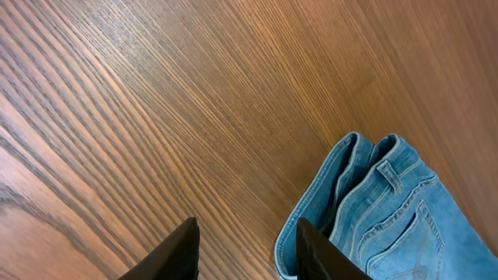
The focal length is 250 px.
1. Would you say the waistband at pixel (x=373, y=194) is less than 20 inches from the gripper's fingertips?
Yes.
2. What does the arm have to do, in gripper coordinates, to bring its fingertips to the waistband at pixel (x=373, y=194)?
Right 5.2 inches, down 3.8 inches and forward 5.7 inches.
